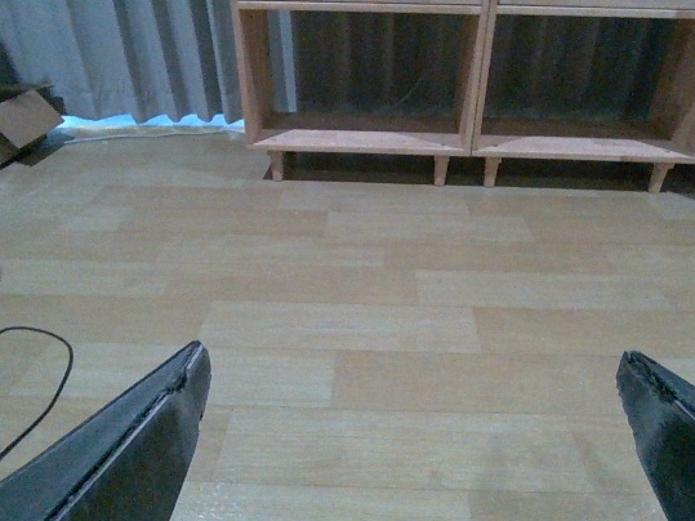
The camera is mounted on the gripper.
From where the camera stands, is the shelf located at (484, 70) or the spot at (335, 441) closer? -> spot at (335, 441)
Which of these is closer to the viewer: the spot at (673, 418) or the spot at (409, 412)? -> spot at (673, 418)
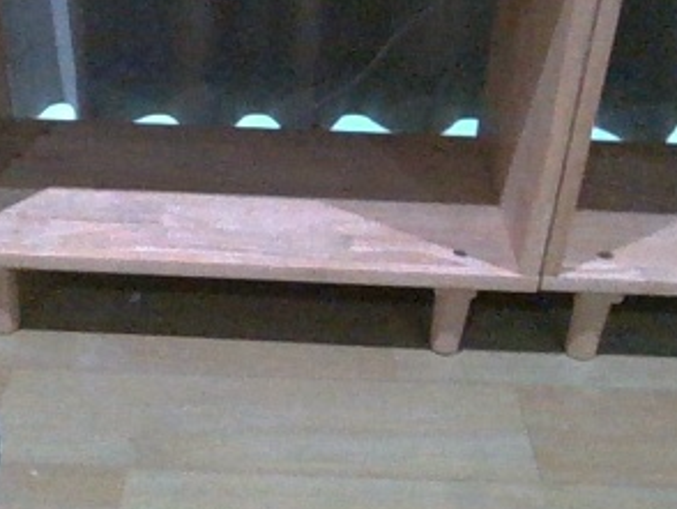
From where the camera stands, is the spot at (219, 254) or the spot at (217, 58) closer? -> spot at (219, 254)
